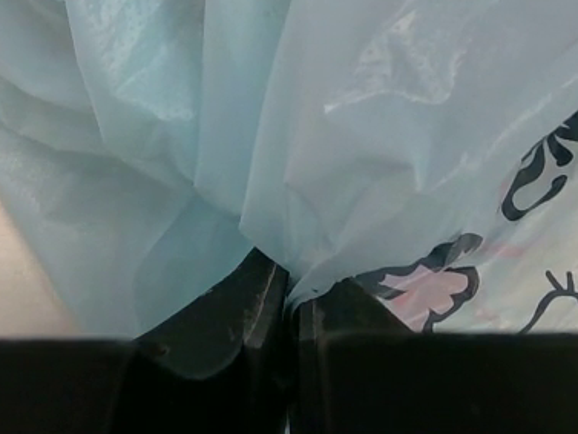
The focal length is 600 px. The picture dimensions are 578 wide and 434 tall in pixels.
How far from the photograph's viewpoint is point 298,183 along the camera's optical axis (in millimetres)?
118

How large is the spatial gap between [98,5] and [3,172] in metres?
0.066

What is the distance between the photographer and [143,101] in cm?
14.9

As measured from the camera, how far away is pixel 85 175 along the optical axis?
0.186 meters

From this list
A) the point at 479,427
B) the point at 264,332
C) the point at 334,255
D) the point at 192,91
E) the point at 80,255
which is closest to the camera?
the point at 479,427

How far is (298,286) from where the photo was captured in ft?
0.358

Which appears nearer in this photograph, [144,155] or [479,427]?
[479,427]

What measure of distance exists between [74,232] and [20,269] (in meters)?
0.021

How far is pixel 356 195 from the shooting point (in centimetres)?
11.8

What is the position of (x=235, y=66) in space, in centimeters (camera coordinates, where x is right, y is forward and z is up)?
(-1.2, 13.2, 3.3)

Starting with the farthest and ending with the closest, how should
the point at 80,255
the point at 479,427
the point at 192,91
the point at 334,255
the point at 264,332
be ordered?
the point at 80,255 > the point at 192,91 > the point at 334,255 > the point at 264,332 > the point at 479,427

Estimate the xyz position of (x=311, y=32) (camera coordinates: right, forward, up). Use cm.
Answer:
(0.5, 12.0, 3.8)

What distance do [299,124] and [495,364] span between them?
8.8cm

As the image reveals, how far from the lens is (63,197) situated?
0.188 meters

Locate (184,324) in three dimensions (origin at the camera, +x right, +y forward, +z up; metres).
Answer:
(-0.015, 0.089, -0.015)

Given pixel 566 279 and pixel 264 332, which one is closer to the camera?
pixel 264 332

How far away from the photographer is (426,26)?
0.122 metres

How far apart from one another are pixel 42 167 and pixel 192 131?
0.211 ft

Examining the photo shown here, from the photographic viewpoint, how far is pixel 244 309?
93 millimetres

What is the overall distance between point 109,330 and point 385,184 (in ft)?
0.365

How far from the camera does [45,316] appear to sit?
7.68 inches

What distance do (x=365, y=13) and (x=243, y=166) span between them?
1.69 inches

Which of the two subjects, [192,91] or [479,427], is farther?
[192,91]
